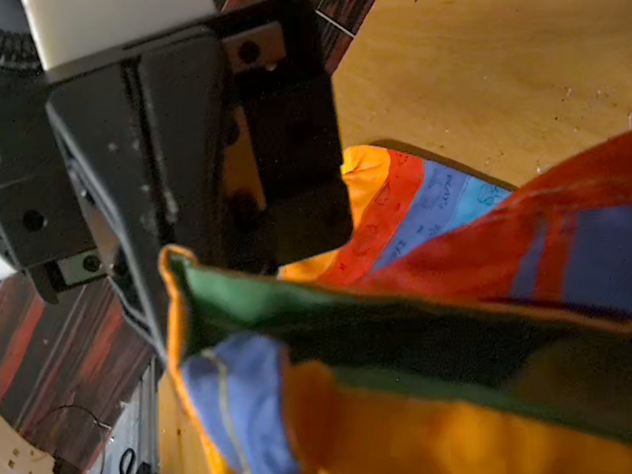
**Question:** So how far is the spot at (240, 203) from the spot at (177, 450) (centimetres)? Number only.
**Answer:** 55.4

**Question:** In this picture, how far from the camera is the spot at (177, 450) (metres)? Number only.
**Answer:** 0.635

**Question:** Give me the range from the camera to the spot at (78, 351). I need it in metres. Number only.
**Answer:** 0.846

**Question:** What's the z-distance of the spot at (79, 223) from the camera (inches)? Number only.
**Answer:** 6.2

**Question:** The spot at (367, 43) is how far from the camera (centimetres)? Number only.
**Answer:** 68.3

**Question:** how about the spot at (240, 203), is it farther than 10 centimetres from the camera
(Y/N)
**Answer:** Y

